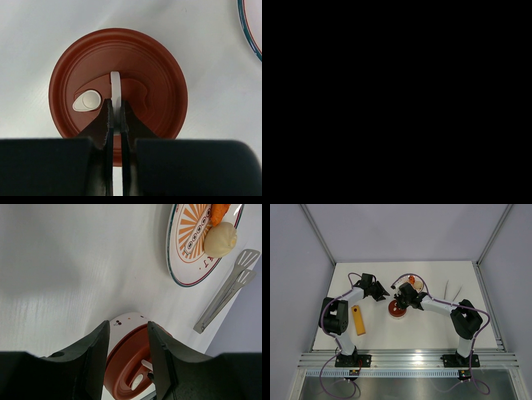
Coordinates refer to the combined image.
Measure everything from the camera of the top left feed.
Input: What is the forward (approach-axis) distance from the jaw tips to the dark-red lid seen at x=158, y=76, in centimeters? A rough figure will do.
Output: 1
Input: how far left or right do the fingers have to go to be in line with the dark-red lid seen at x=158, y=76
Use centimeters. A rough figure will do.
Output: 3 to the right
